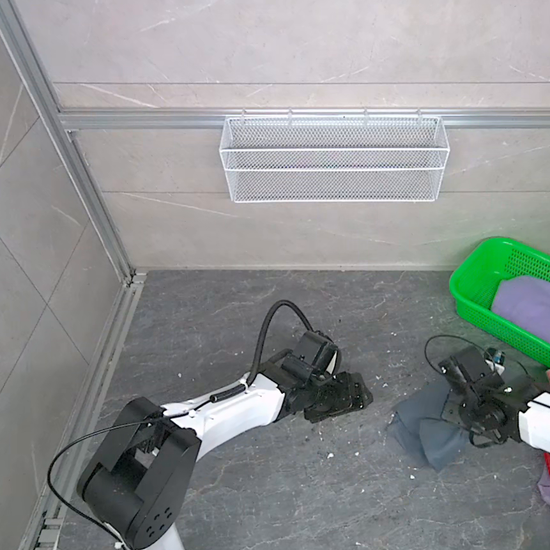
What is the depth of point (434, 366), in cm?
104.4
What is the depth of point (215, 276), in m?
1.216
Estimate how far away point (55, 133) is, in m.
0.929
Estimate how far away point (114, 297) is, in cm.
123.9
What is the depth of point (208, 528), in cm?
82.8
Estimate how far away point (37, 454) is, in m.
0.900
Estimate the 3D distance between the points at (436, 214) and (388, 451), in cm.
57.4
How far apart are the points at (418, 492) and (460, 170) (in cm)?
68.8
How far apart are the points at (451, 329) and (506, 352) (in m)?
0.131
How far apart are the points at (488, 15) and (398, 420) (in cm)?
75.5
